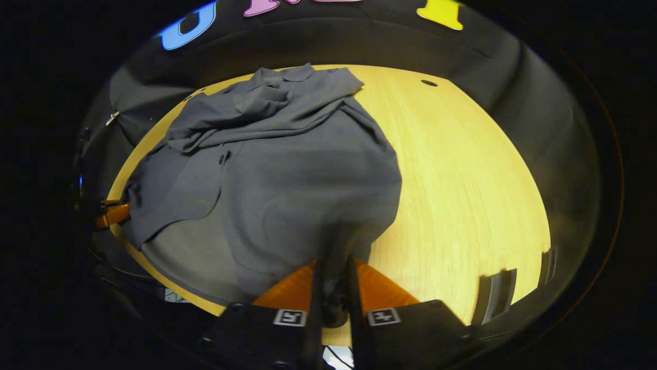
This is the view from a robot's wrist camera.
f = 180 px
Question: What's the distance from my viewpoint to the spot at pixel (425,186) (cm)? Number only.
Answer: 18.3

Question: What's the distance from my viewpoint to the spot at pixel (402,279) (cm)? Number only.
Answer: 12.7

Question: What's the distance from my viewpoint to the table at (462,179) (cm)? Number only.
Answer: 18.4

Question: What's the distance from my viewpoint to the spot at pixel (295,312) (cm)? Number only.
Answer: 6.0

